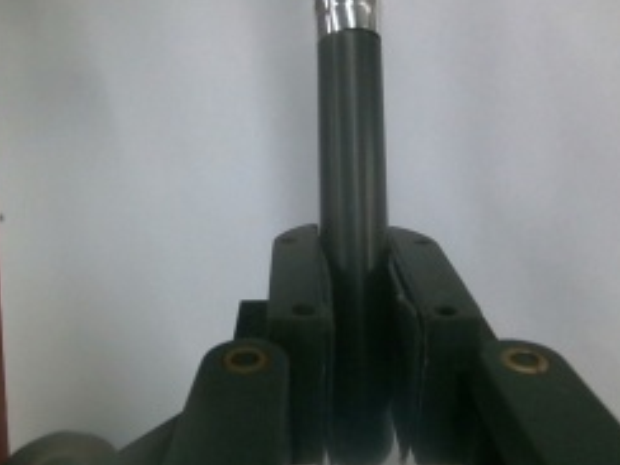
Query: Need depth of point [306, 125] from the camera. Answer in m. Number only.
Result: 0.180
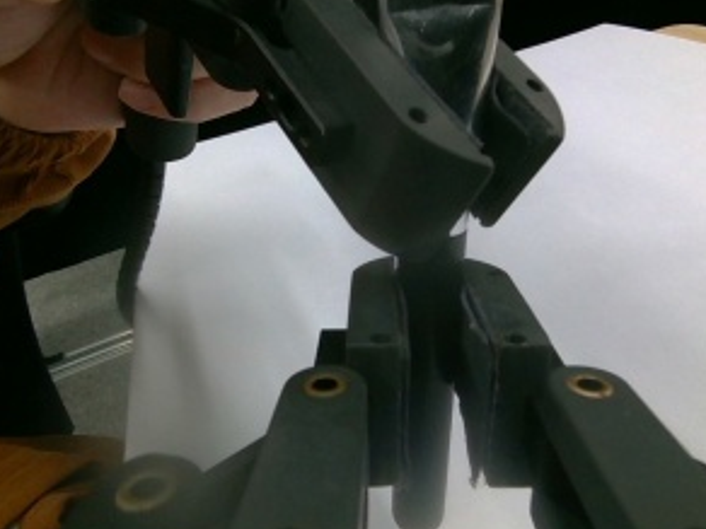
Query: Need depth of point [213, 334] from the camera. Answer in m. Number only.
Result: 0.278
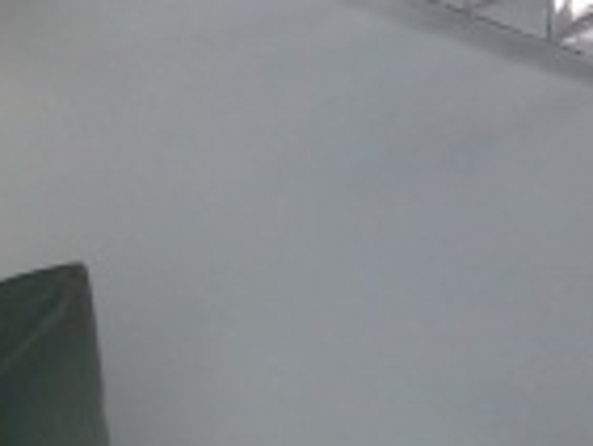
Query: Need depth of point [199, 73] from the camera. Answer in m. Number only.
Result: 0.350
